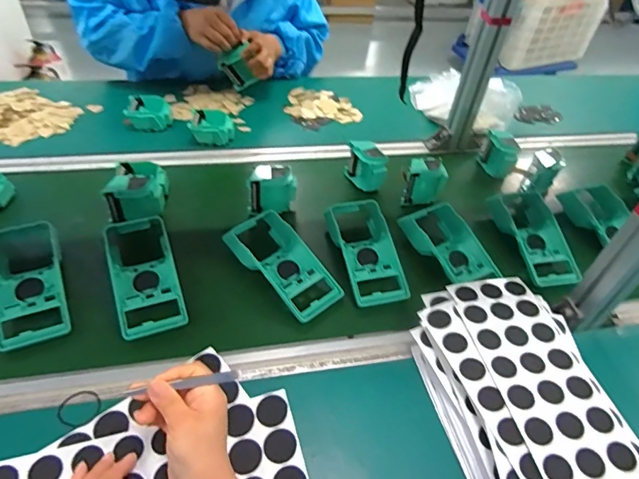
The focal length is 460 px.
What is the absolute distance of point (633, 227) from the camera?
0.534 m

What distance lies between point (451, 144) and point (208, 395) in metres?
0.720

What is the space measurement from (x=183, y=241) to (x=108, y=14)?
57.1 cm

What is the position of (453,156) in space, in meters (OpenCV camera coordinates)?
(0.295, -0.182, 1.004)

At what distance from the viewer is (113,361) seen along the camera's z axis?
0.557m

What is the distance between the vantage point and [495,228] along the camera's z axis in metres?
0.799

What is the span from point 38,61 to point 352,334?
5.743ft

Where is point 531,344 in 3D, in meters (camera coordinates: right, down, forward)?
(0.258, 0.128, 0.556)

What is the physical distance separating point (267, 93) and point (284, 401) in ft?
2.559

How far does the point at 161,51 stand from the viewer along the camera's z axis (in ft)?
3.136

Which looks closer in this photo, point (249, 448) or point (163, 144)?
point (249, 448)

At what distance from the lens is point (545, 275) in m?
0.717

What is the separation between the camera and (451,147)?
3.098 feet

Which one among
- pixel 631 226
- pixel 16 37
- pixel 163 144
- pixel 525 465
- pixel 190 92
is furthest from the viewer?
pixel 16 37

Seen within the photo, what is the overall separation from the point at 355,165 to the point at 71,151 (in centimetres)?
53.4

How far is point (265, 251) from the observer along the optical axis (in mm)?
708

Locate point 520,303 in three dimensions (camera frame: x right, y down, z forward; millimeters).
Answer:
(265, 85, 601)

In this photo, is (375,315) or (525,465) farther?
(375,315)

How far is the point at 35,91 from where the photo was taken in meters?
0.975

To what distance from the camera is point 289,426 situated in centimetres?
49.4

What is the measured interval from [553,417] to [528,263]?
0.293 meters

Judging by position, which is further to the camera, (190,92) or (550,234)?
(190,92)

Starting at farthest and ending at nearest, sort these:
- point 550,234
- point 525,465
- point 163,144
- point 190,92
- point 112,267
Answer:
point 190,92, point 163,144, point 550,234, point 112,267, point 525,465
